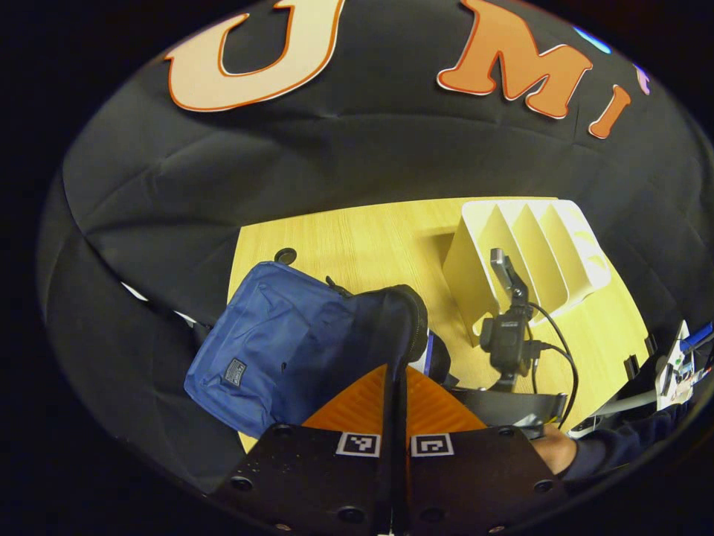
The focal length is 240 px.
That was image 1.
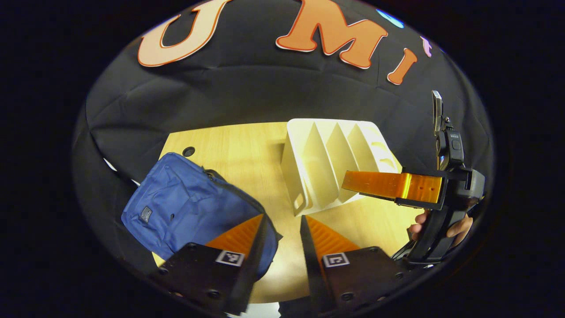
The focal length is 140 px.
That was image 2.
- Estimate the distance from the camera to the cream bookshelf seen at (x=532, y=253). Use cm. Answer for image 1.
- Somewhere near 38.6 cm.
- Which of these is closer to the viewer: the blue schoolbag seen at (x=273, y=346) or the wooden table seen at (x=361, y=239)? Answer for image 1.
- Looks like the blue schoolbag.
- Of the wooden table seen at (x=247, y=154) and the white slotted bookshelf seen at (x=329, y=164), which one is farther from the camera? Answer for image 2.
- The wooden table is farther.
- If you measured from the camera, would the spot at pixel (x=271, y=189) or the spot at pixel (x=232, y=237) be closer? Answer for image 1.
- The spot at pixel (x=271, y=189) is in front.
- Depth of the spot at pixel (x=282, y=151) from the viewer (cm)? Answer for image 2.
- 52.4 cm from the camera.
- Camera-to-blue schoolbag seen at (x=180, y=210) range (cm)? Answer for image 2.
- About 24.5 cm.
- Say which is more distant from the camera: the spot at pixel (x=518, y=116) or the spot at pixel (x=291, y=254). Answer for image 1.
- It's the spot at pixel (x=291, y=254).
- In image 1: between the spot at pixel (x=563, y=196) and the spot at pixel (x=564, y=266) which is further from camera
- The spot at pixel (x=563, y=196) is more distant.
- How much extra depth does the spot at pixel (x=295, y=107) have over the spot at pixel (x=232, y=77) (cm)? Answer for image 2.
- 20.2 cm behind.
